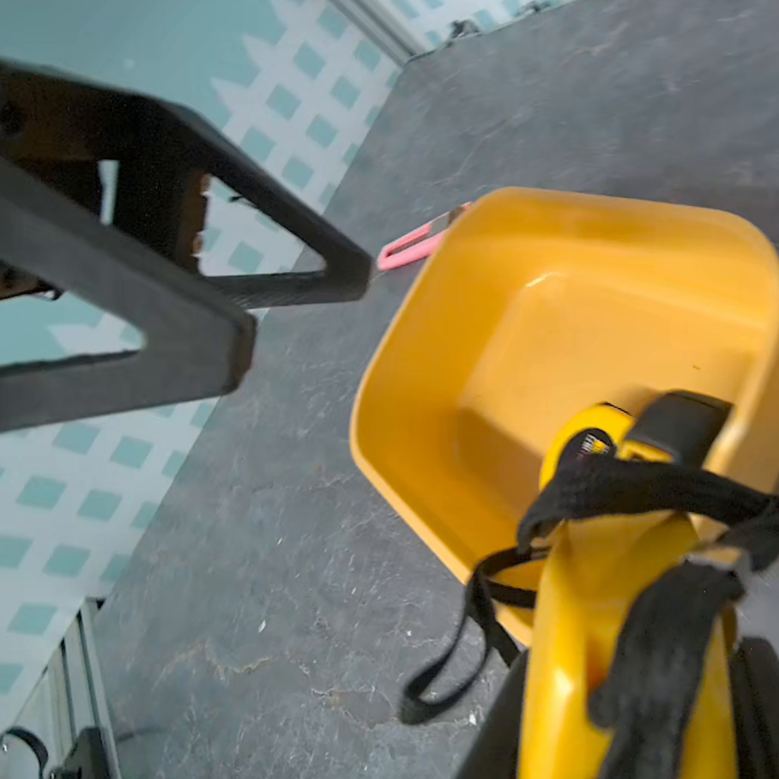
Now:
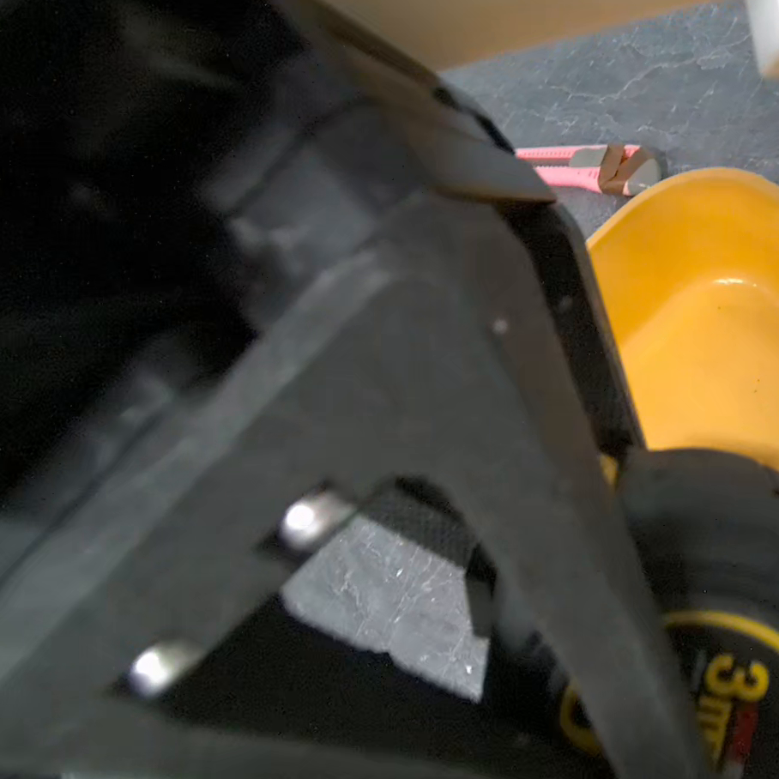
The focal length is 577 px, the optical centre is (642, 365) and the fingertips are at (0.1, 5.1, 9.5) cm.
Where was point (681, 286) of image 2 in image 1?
[510, 297]
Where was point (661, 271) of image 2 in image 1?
[486, 289]
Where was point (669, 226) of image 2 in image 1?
[476, 250]
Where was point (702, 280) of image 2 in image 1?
[522, 286]
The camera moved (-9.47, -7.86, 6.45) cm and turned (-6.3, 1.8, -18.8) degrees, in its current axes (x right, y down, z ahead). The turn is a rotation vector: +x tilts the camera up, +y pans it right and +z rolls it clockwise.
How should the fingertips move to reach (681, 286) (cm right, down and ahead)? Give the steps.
In image 1: (510, 297)
Lens distortion: small
With the camera's turn undone = (510, 297) rotated by (6.3, -1.8, 18.8) degrees = (528, 188)
Shift in x = 528 - 681 = -153 px
Pixels from centre = 528 - 642 = -114 px
Depth = (focal length · move right - pixels from centre · move ahead) / shift = (577 · (-9.47) - (-114) · 6.45) / (-153) = (-5464.19 - (-735.3)) / (-153) = -4728.89 / (-153) = 30.9 cm
Right of the camera ≈ 2.1 cm
Down from the camera ≈ -3.9 cm
Offset = (right, down, depth) - fingertips = (2.1, -3.9, 30.9) - (0.1, 5.1, 9.5) = (2.0, -9.0, 21.4) cm
Between the fingers? no
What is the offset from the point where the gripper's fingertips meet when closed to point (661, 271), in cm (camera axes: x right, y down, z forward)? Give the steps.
In image 1: (486, 289)
Lens distortion: small
With the camera's turn undone = (486, 289) rotated by (6.3, -1.8, 18.8) degrees = (507, 172)
Shift in x = 507 - 661 = -154 px
Pixels from centre = 507 - 642 = -135 px
Depth = (focal length · move right - pixels from centre · move ahead) / shift = (577 · (-9.47) - (-135) · 6.45) / (-154) = (-5464.19 - (-870.75)) / (-154) = -4593.44 / (-154) = 29.8 cm
Right of the camera ≈ 1.0 cm
Down from the camera ≈ -4.5 cm
Offset = (right, down, depth) - fingertips = (1.0, -4.5, 29.8) - (0.1, 5.1, 9.5) = (0.9, -9.6, 20.3) cm
Between the fingers? no
